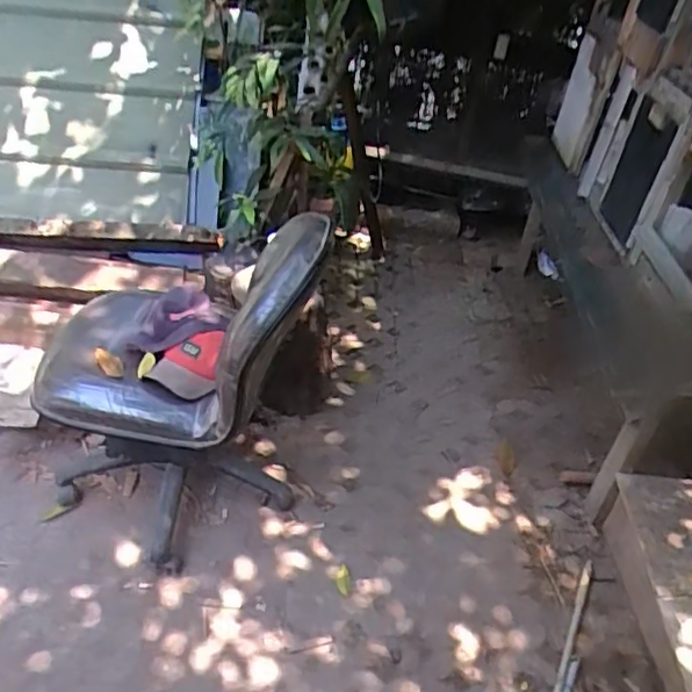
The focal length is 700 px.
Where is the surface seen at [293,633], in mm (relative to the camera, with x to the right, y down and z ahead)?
(-115, 627, 1517)

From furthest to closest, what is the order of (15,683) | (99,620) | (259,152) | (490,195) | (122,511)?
(490,195) > (259,152) > (122,511) > (99,620) > (15,683)

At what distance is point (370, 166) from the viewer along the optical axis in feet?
9.512

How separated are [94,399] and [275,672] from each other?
0.685 m

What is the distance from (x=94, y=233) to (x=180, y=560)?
112.7 cm

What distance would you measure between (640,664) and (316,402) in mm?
998

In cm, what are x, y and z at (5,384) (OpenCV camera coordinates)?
(-89.3, 10.2, 182.6)

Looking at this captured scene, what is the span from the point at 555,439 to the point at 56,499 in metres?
1.367

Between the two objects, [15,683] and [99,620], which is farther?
[99,620]

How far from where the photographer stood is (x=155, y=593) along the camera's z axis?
1.578 meters

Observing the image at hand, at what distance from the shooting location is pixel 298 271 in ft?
4.234

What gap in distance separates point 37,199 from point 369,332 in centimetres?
119.0

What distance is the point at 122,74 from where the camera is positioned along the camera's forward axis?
2.326 meters

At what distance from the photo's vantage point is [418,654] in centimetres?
151.6

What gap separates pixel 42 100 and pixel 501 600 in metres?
2.090

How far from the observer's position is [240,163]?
230.4cm

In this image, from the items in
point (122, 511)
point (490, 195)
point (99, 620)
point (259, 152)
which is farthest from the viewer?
point (490, 195)

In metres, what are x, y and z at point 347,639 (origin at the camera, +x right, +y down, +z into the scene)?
(0.004, 0.642, 1.525)

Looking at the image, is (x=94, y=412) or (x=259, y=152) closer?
(x=94, y=412)

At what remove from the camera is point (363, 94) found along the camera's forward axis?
2774mm

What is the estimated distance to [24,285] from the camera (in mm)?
2109

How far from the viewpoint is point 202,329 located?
157.5 cm

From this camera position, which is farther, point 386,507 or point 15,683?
point 386,507
